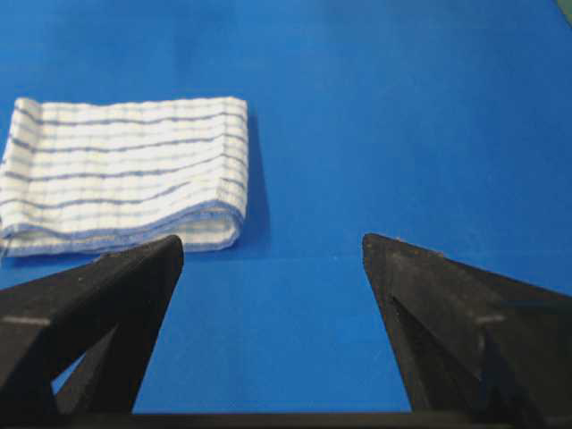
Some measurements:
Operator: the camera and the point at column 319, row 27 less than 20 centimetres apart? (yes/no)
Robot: No.
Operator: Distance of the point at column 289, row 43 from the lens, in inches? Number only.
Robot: 21.4
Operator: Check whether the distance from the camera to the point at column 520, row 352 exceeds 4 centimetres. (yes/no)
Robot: Yes.
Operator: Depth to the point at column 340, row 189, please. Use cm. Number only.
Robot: 43.0
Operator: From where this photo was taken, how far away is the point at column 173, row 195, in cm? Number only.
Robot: 39.8
